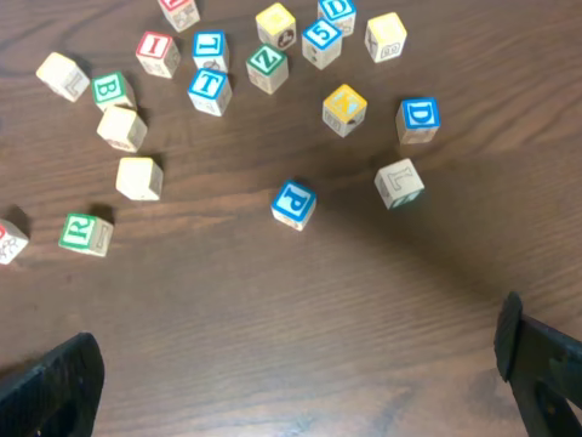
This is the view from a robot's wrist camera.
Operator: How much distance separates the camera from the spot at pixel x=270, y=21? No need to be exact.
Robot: Somewhere near 15 in.
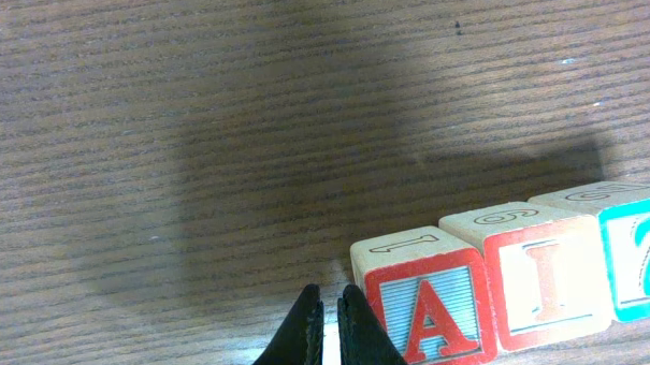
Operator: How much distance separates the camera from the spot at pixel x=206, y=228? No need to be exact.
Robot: Somewhere near 4 in.
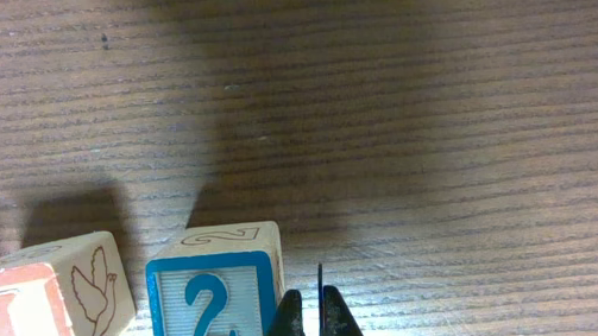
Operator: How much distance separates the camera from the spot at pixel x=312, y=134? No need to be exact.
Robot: Somewhere near 5 in.
